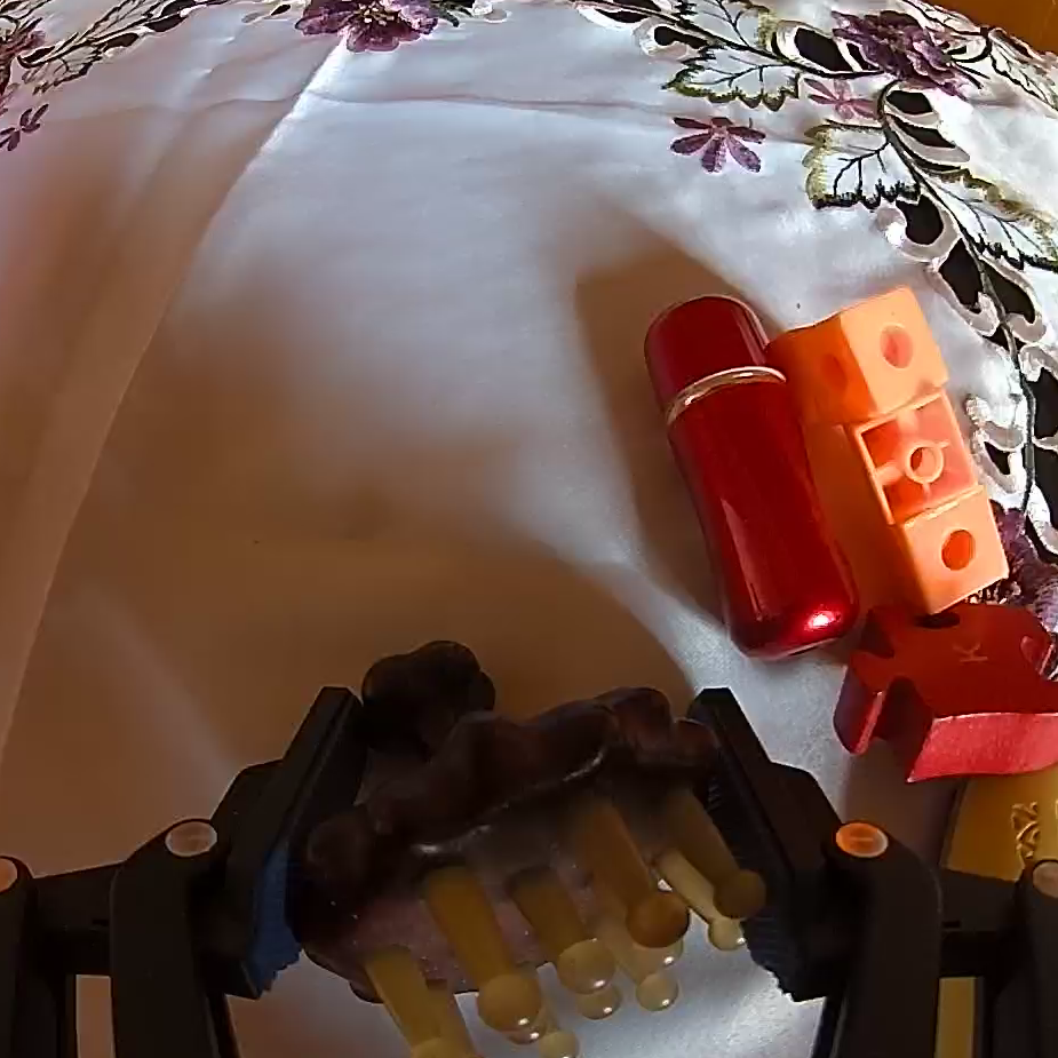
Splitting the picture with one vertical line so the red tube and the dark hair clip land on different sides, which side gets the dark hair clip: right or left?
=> Left
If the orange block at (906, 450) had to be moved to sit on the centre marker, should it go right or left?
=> Left
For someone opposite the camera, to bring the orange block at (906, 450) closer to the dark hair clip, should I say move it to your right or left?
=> Right
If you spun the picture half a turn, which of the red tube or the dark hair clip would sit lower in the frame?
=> The red tube
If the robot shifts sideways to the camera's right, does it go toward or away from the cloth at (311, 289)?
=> Away from
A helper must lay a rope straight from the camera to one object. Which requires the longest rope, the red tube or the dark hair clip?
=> The red tube
